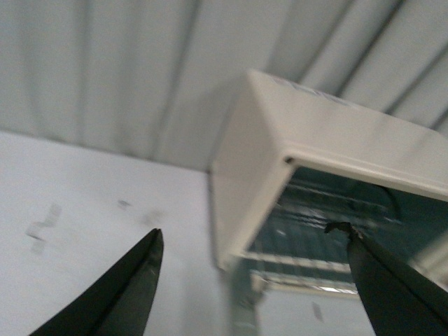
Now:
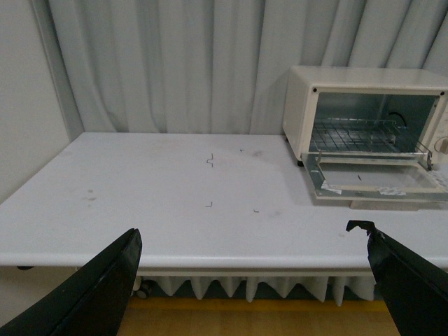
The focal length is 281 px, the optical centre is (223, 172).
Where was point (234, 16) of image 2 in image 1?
out of view
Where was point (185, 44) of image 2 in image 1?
out of view
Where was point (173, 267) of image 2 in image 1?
out of view
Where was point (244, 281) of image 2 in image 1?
hidden
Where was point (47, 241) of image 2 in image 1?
out of view
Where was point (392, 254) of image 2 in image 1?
on the gripper
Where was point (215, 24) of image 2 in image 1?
out of view
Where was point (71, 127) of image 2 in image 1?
out of view
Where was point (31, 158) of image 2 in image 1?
out of view
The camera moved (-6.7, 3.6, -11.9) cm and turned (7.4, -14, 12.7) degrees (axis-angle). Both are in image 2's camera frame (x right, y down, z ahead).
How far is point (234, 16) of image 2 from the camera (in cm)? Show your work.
In image 1: out of view, so can't triangulate
Depth by eye ≈ 64.1 cm
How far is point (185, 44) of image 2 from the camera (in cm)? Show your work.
In image 1: out of view, so can't triangulate
Depth by eye ≈ 68.1 cm
